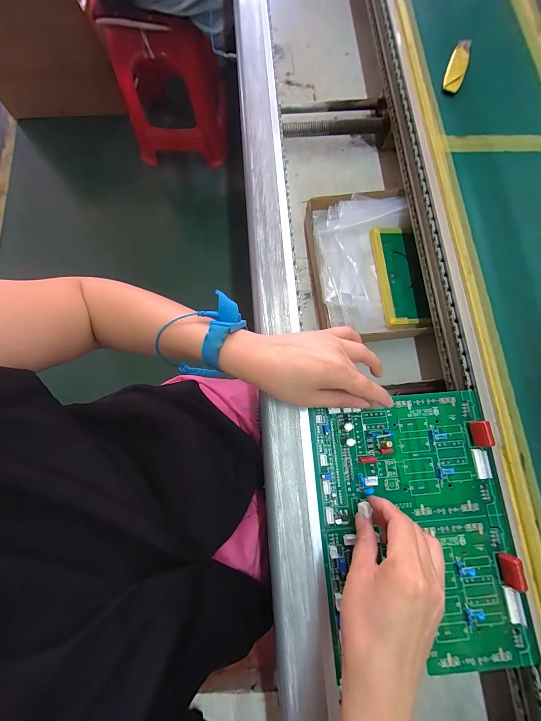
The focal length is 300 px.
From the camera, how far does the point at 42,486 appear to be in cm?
18.9

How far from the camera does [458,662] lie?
0.858ft

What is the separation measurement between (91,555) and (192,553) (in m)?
0.111

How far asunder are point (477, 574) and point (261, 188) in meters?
0.453

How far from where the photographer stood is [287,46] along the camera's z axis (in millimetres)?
552

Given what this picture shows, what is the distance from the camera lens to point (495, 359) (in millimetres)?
309

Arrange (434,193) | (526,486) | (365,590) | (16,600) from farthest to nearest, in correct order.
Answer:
(434,193), (526,486), (365,590), (16,600)

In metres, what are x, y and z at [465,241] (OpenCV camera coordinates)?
(0.218, -0.132, 0.333)

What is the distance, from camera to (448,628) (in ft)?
0.877

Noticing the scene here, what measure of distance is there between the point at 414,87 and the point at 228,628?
0.697 metres

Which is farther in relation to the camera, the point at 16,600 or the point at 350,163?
the point at 350,163

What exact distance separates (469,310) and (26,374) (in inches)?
16.39

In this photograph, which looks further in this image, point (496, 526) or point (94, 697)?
point (496, 526)

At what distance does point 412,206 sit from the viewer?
40.1 centimetres

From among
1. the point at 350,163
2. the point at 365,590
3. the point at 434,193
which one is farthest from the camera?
the point at 350,163

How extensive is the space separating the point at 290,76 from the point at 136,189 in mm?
1181

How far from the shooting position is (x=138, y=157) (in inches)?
52.37

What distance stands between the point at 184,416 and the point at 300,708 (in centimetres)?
29.2

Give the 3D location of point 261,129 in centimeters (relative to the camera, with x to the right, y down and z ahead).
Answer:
(-1.1, -28.2, 36.5)

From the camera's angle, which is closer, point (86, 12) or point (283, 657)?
point (283, 657)

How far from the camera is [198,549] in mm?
300

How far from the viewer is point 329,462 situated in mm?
298

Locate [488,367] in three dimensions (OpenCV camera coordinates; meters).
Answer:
(0.227, 0.007, 0.311)
